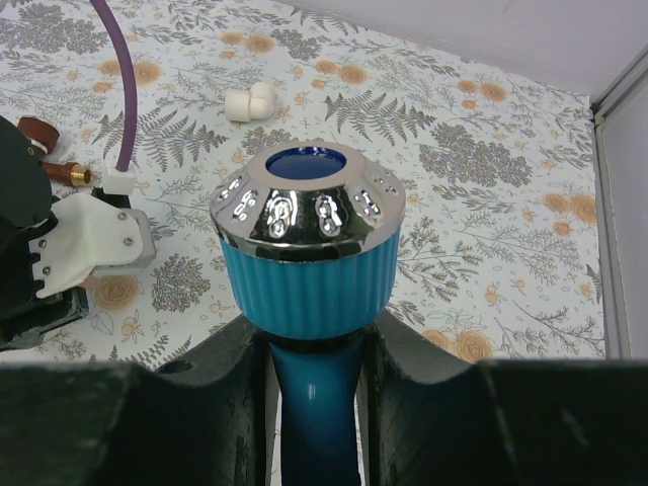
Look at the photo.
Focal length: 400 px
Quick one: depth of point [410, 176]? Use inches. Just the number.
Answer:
19.5
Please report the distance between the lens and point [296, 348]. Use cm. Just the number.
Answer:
8.7
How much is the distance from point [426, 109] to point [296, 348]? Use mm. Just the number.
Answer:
541
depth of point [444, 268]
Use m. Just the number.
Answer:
0.439
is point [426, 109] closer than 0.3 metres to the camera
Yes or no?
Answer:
No
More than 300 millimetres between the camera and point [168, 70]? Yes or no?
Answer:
Yes
